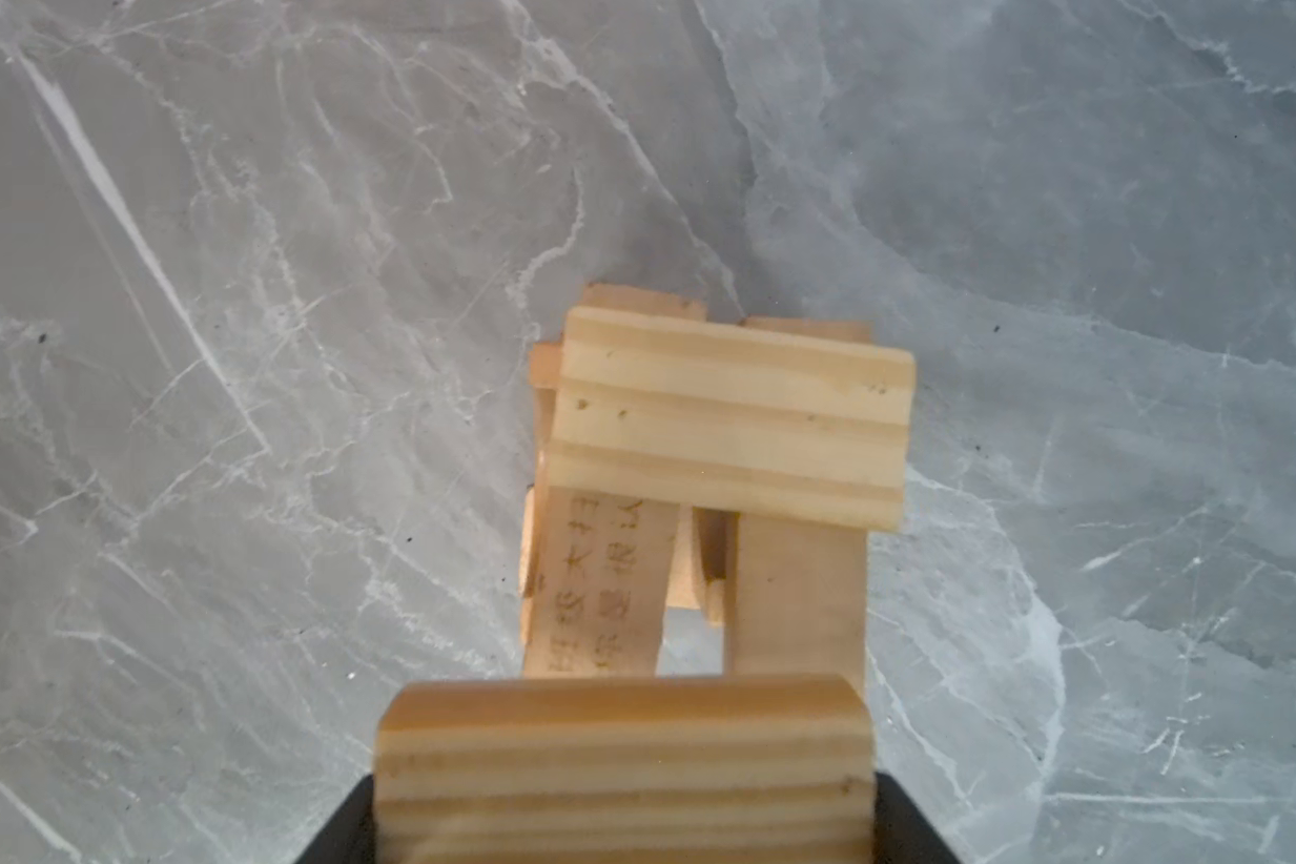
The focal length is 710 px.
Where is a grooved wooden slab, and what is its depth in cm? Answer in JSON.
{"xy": [619, 823], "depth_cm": 8.5}
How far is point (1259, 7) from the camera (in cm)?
21.6
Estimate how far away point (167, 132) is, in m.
0.210
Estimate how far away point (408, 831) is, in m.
0.085
